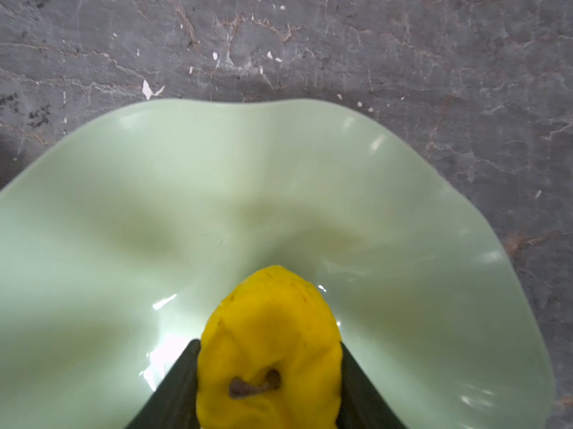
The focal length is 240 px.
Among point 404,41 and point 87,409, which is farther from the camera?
point 404,41

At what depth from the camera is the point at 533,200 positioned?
0.17 meters

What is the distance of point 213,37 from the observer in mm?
133

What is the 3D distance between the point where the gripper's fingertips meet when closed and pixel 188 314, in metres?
0.06

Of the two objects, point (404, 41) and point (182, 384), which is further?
point (404, 41)

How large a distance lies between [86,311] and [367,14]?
208mm

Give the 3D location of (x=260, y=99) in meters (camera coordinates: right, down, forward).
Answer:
(-0.015, -0.062, 0.138)

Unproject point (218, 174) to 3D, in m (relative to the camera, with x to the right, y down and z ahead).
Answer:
(-0.024, -0.013, 0.083)

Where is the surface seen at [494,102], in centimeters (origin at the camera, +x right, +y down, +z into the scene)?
(13.3, -6.8, 16.3)

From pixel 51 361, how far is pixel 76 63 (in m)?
0.14

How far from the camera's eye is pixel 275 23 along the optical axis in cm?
13.9

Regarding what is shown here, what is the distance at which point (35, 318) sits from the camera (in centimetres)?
8.5

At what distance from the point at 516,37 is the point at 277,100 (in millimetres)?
162

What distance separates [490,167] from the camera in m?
0.16

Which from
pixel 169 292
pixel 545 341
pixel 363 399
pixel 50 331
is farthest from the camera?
pixel 545 341

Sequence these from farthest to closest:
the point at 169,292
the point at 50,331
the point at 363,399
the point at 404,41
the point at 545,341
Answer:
the point at 545,341, the point at 404,41, the point at 169,292, the point at 50,331, the point at 363,399

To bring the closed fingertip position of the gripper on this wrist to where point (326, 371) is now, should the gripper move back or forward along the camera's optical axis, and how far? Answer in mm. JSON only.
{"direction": "back", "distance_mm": 17}

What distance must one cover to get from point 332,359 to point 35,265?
0.340 ft

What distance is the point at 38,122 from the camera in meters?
0.12

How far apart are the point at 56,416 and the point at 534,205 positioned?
0.928 feet

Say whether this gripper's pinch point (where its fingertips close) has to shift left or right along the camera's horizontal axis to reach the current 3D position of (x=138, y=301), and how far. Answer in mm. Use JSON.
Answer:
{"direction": "left", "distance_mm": 67}

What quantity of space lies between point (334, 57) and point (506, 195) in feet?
0.46

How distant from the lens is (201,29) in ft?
0.43

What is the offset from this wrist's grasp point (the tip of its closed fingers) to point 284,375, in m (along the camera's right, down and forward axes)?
(0.004, -0.004, -0.020)

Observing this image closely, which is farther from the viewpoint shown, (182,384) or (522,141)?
(522,141)

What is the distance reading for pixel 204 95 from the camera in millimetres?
133

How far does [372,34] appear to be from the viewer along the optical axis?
14.8 cm
